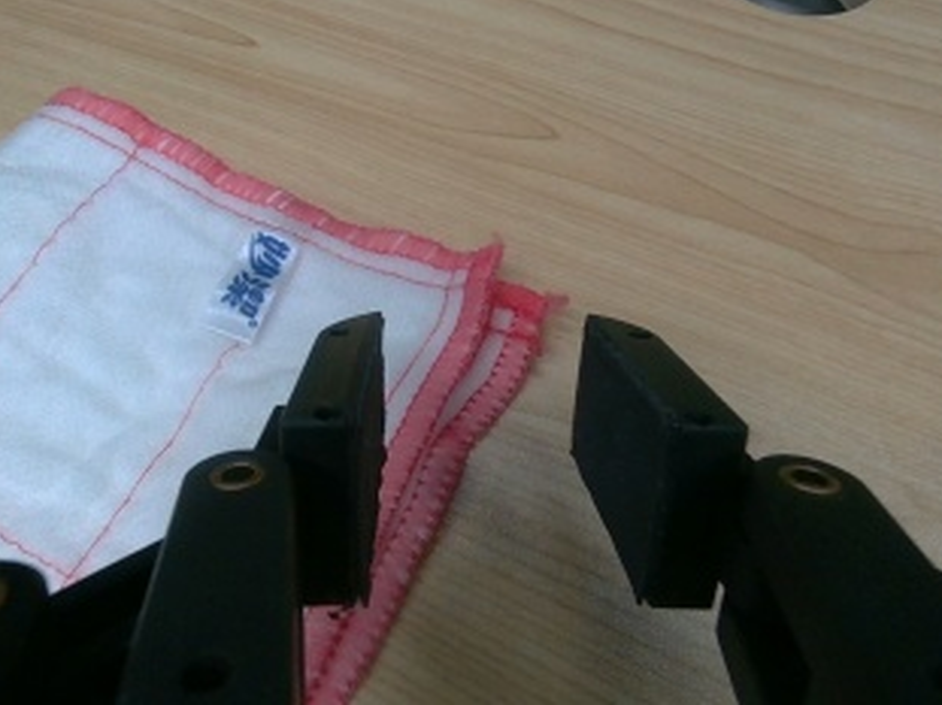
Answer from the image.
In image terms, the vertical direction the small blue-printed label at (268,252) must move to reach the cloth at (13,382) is down.
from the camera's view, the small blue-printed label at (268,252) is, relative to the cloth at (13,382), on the right.
